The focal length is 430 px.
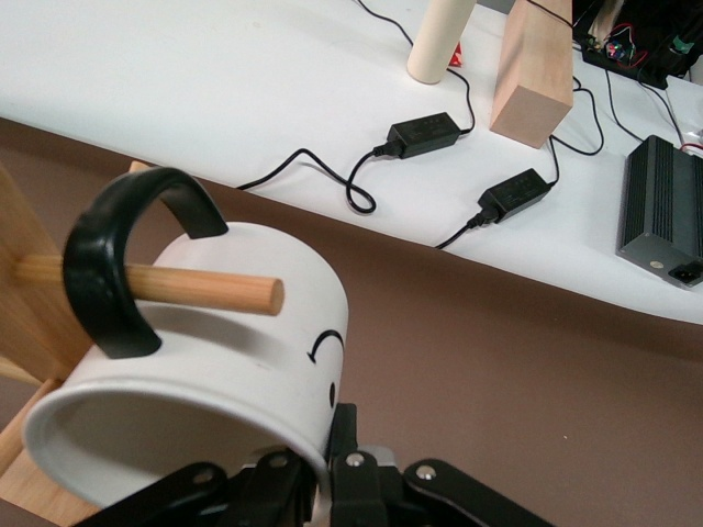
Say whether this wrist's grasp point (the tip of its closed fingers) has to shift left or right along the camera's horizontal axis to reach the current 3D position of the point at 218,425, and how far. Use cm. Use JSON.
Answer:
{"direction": "left", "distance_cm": 4.7}

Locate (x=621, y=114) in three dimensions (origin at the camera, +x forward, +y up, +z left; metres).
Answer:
(0.851, 0.310, -0.537)

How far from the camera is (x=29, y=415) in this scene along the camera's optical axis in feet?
0.364

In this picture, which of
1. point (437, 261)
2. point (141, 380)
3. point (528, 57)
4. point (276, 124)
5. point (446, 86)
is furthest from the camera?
point (446, 86)

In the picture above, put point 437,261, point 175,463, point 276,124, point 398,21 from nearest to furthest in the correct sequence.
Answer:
1. point 175,463
2. point 437,261
3. point 276,124
4. point 398,21

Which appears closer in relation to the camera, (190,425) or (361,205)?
(190,425)

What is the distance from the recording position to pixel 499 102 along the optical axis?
71.9cm

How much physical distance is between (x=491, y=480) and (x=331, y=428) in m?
0.355

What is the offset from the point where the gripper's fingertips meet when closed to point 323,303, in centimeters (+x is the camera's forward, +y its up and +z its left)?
(-0.6, 4.9, 0.1)

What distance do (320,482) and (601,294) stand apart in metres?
0.594

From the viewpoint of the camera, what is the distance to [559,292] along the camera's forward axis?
0.562 metres

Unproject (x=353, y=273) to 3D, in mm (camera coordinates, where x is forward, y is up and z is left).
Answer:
(505, -7, 2)

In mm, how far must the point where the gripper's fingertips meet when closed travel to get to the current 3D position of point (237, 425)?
40

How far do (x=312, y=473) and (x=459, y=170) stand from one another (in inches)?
23.38

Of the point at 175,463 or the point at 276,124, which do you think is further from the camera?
the point at 276,124

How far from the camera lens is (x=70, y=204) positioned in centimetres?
46.8

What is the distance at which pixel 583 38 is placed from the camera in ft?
3.196

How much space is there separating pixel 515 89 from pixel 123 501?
71.5cm

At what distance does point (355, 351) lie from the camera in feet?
1.498

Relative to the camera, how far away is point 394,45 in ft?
2.567

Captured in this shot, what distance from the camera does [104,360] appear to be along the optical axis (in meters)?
0.109

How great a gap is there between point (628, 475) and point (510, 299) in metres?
0.227

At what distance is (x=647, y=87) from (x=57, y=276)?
1168mm

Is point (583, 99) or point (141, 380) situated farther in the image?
point (583, 99)

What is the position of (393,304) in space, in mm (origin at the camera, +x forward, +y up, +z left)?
(496, -43, -45)

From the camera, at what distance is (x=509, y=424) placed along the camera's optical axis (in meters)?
0.455

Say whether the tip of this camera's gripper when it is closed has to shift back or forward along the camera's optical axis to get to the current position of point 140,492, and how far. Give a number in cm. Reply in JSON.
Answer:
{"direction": "back", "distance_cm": 6.0}
